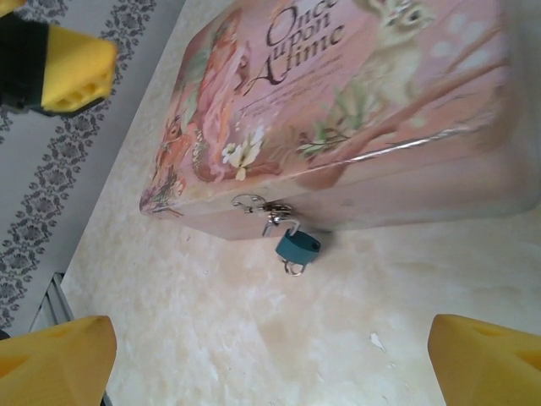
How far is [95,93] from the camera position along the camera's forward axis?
225 mm

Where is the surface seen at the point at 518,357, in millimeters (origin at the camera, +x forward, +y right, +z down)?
(68, 51, 31)

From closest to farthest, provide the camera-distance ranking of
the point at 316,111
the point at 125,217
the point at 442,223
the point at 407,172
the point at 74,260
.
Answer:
the point at 407,172, the point at 316,111, the point at 442,223, the point at 125,217, the point at 74,260

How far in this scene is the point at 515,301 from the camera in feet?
0.48

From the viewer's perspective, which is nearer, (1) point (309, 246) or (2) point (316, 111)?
(2) point (316, 111)

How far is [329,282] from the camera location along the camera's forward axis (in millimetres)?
218

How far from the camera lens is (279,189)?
0.16 metres

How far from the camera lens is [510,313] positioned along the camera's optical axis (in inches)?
5.77

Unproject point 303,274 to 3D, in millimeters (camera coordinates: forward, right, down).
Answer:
(235, 23, 48)

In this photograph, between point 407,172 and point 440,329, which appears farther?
point 407,172

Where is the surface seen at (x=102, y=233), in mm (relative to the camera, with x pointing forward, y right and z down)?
(560, -284, 46)

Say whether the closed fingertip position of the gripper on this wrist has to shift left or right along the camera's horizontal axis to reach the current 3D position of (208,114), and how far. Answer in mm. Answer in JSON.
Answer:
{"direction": "left", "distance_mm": 44}

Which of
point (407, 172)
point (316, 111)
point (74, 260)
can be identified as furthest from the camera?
point (74, 260)

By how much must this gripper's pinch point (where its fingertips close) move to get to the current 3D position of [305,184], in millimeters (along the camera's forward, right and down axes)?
(59, 15, -45)

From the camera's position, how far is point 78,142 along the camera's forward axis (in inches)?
26.51

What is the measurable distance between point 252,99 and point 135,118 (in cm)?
53.1

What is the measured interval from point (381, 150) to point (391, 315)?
105 millimetres

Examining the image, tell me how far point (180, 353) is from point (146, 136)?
15.39 inches

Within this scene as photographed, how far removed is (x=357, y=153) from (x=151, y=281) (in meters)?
0.33

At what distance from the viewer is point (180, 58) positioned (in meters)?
0.58

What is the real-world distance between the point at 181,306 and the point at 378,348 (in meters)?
0.21

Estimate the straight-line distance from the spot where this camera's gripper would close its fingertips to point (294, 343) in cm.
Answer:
14.0

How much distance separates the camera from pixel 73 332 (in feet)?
0.26

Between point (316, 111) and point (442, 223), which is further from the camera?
point (442, 223)

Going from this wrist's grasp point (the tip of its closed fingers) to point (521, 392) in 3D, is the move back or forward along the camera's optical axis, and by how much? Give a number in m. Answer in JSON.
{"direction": "back", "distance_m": 0.031}

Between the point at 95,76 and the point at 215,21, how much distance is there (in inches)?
4.73

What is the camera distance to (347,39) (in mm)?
155
